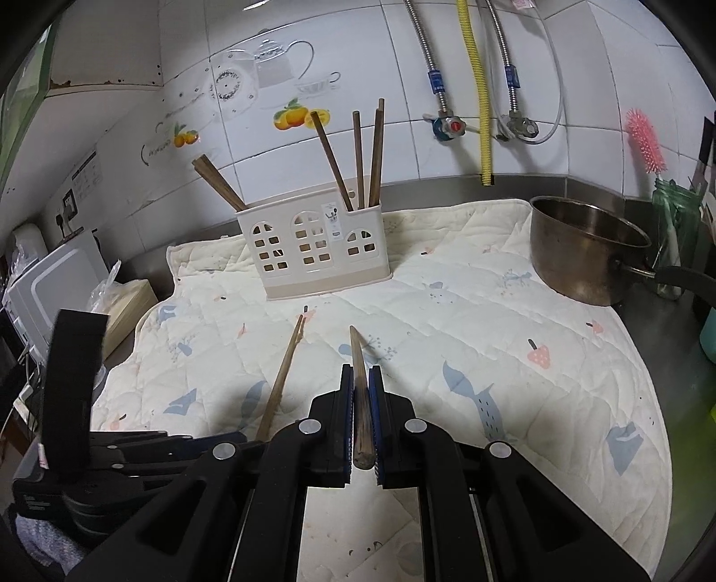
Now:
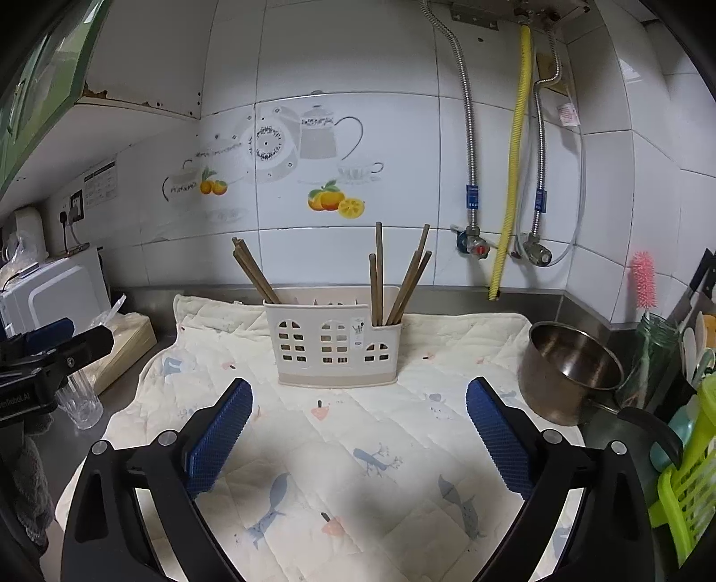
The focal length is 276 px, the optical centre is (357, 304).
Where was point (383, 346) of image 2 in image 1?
[365, 233]
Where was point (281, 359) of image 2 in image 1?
[263, 271]
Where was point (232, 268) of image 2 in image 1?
[215, 207]
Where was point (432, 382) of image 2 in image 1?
[432, 272]
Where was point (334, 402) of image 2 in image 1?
[322, 304]
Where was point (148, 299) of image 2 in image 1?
[146, 263]
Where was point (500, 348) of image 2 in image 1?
[508, 236]
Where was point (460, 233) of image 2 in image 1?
[434, 121]
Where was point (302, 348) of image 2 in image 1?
[280, 252]
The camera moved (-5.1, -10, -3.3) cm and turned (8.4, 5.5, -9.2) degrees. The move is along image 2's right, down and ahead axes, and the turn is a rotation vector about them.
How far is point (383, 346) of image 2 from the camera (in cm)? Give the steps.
Same point in image 1: (365, 233)
Lens distortion: small
Corrected for the turn = (365, 233) rotated by (-8.4, -5.5, 9.2) degrees = (346, 275)
Shift in y = 275 - 346 = -71 px
Pixels from centre = 275 - 304 = -29 px
Depth = (focal length * move down - pixels from centre * move ahead) / shift = (276 * (-10) - (-29) * (-3.3)) / (-71) = (-2760 - 95.7) / (-71) = -2855.7 / (-71) = 40.2 cm
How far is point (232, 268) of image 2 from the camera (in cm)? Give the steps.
Same point in image 1: (215, 207)
Lens distortion: too large to triangulate
Estimated depth: about 51.9 cm
